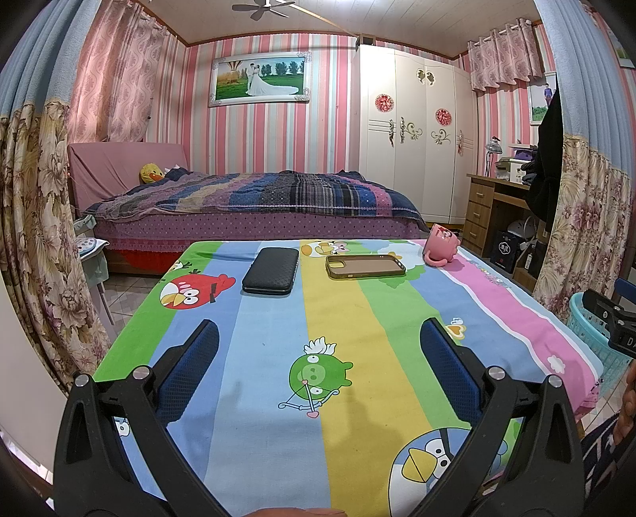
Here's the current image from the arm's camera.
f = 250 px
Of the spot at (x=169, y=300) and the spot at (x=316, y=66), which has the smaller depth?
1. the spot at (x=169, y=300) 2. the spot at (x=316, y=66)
1.
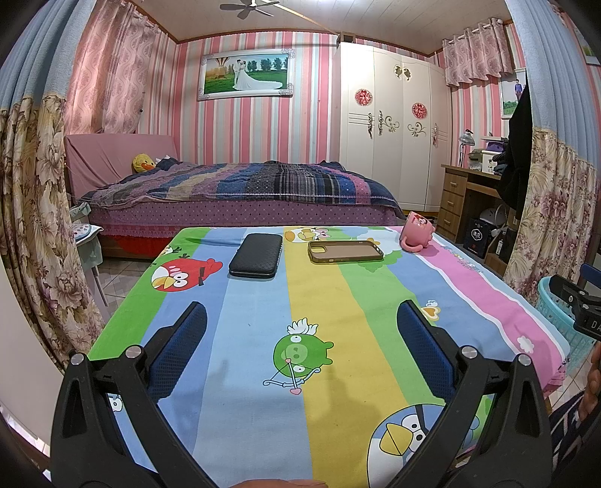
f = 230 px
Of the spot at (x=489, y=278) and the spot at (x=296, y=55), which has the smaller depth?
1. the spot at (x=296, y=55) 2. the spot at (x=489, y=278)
2.
